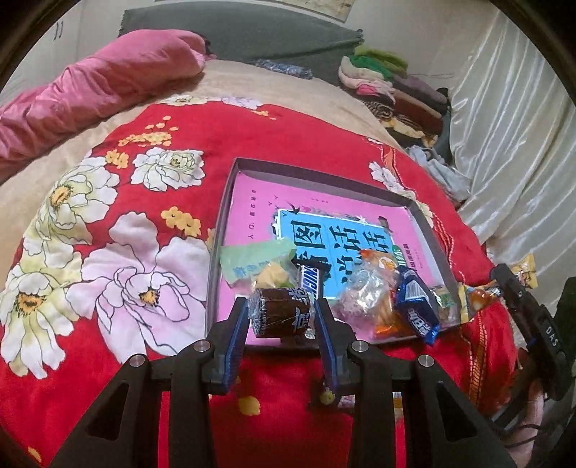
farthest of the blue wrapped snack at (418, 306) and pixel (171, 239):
pixel (171, 239)
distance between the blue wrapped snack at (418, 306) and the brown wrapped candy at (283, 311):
13.1 centimetres
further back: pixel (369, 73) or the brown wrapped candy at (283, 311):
pixel (369, 73)
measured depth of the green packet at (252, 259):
21.1 centimetres
